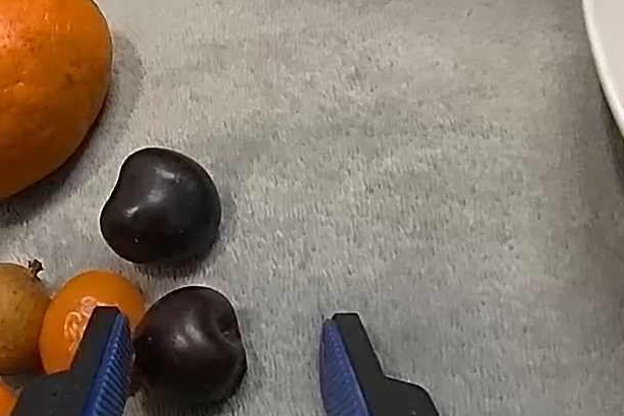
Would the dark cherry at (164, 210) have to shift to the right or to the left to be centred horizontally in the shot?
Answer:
right
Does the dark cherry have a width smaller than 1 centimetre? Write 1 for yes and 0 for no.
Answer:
0
